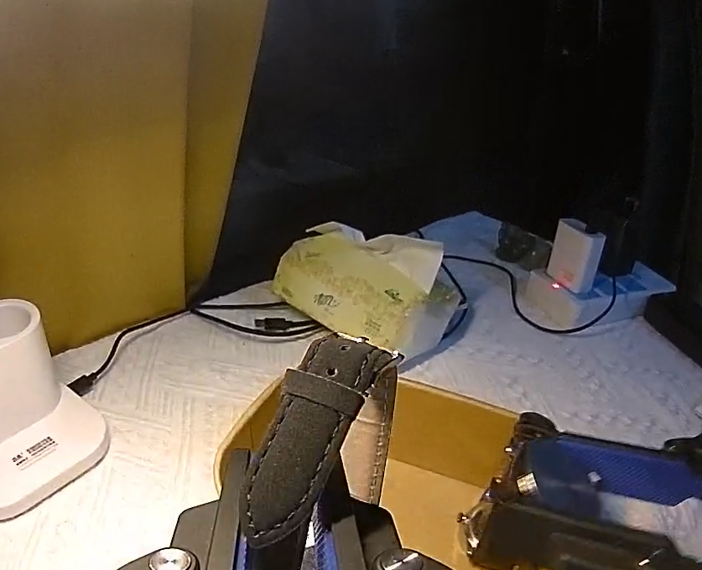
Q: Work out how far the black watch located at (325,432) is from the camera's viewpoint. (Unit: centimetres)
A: Maybe 9.9 centimetres.
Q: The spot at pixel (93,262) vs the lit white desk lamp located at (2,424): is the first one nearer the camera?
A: no
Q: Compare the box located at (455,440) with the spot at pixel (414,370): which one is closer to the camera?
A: The box located at (455,440) is in front.
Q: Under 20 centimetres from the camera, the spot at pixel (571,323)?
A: no
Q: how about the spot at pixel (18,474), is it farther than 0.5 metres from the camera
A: no
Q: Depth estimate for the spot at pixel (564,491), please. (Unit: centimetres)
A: 14.0 centimetres or so.
